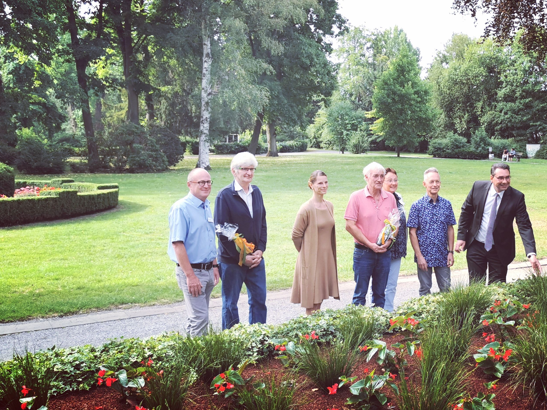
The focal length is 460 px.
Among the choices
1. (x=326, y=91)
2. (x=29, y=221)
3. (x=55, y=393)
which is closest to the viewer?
(x=55, y=393)

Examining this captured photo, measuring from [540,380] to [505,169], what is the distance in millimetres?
2838

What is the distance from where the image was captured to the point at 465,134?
53.6 meters

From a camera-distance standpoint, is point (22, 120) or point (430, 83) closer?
point (22, 120)

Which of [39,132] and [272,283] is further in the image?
[39,132]

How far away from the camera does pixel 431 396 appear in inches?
105

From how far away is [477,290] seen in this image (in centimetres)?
422

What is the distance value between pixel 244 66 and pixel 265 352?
26.5m

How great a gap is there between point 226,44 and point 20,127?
12872 mm

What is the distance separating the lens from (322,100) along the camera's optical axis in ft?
154

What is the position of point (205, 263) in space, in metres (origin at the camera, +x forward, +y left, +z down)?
(4.32, 0.63, 0.55)

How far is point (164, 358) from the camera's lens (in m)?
3.23

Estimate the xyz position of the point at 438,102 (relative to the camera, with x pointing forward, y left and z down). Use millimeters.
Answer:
(56299, -20105, -12536)

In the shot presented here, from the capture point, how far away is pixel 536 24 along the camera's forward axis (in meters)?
8.77

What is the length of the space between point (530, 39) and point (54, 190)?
12.6 metres

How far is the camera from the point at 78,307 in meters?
6.44

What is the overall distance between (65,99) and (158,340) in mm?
25975

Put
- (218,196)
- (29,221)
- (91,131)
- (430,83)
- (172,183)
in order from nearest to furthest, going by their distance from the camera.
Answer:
(218,196) → (29,221) → (172,183) → (91,131) → (430,83)

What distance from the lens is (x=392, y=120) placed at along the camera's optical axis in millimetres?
45893

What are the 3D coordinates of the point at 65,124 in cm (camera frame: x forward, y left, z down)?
(5741, 2578, -995)

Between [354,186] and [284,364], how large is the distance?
61.3ft

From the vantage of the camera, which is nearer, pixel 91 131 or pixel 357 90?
pixel 91 131

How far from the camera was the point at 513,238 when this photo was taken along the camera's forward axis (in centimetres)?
543
